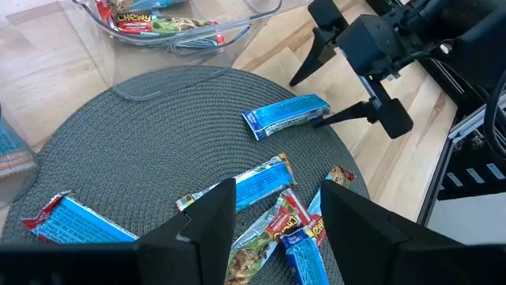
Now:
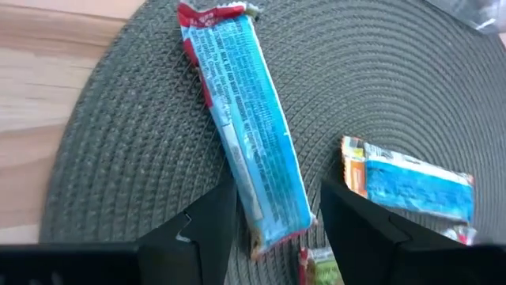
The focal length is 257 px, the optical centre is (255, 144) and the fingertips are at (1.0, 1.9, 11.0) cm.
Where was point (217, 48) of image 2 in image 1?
[58, 227]
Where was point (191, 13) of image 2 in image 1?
[32, 221]
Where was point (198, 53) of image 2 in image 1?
[49, 236]
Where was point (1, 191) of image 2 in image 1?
out of view
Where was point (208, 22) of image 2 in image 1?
[45, 217]
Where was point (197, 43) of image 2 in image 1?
[45, 233]
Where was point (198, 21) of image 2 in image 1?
[39, 221]
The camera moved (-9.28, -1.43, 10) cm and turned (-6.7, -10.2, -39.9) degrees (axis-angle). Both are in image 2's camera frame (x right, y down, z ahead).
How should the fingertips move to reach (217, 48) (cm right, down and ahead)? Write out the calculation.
Same point in image 1: (58, 227)
Lens distortion: small
With the camera's turn undone = (58, 227) rotated by (6.7, 10.2, 39.9) degrees = (123, 76)
Shift in x = 123 - 217 = -94 px
Pixels from centre = 123 - 255 = -132 px
Depth = (focal length * move right - pixels from centre * move ahead) / shift = (257 * (-9.28) - (-132) * 10) / (-94) = (-2384.96 - (-1320)) / (-94) = -1064.96 / (-94) = 11.3 cm
Right of the camera = (x - centre x) * depth / focal length = (217 - 255) * 11.3 / 257 = -1.7 cm
Down from the camera = (y - centre y) * depth / focal length = (48 - 144) * 11.3 / 257 = -4.2 cm
From the fingertips = (right, down, depth) - fingertips = (-1.7, -4.2, 11.3) - (1.0, 1.9, 11.0) = (-2.7, -6.1, 0.3) cm
Would the fingertips close on that exact spot? no
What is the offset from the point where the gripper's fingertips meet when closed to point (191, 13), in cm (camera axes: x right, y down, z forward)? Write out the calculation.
Same point in image 1: (32, 221)
Lens distortion: small
With the camera's turn undone = (32, 221) rotated by (6.7, 10.2, 39.9) degrees = (110, 58)
Shift in x = 110 - 191 = -81 px
Pixels from centre = 110 - 255 = -145 px
Depth = (focal length * move right - pixels from centre * move ahead) / shift = (257 * (-9.28) - (-145) * 10) / (-81) = (-2384.96 - (-1450)) / (-81) = -934.96 / (-81) = 11.5 cm
Right of the camera = (x - centre x) * depth / focal length = (191 - 255) * 11.5 / 257 = -2.9 cm
Down from the camera = (y - centre y) * depth / focal length = (13 - 144) * 11.5 / 257 = -5.9 cm
From the fingertips = (right, down, depth) - fingertips = (-2.9, -5.9, 11.5) - (1.0, 1.9, 11.0) = (-3.9, -7.8, 0.5) cm
Would the fingertips close on that exact spot? no
